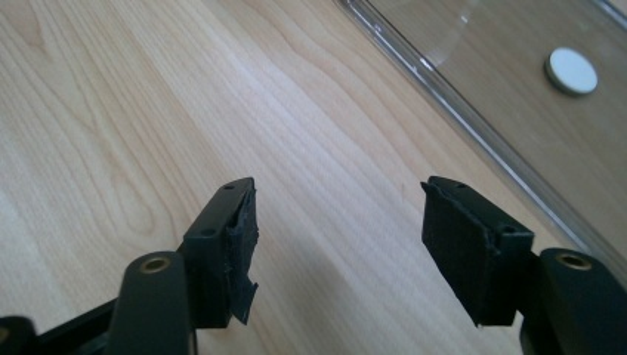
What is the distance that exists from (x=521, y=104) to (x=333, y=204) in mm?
144

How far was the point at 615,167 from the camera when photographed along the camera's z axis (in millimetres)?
197

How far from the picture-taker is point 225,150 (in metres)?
0.15

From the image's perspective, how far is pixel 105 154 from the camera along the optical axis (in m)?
0.14

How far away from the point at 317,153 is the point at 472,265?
0.10 metres

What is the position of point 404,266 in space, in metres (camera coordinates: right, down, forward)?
(0.042, 0.041, 0.147)

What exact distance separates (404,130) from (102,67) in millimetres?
156

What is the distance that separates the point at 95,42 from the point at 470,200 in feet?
0.60

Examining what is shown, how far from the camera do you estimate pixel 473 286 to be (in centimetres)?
7.4

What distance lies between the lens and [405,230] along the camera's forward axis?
154 millimetres

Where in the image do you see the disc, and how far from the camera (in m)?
(571, 71), 0.215 m

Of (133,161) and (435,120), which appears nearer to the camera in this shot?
(133,161)

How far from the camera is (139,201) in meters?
0.13

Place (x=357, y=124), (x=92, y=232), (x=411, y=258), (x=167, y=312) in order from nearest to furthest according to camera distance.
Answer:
(x=167, y=312)
(x=92, y=232)
(x=411, y=258)
(x=357, y=124)

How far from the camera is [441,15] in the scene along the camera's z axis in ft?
0.71

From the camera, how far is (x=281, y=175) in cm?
15.2

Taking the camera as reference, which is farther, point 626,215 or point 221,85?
point 626,215

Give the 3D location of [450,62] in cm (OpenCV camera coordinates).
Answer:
(8.7, -7.2, 20.2)
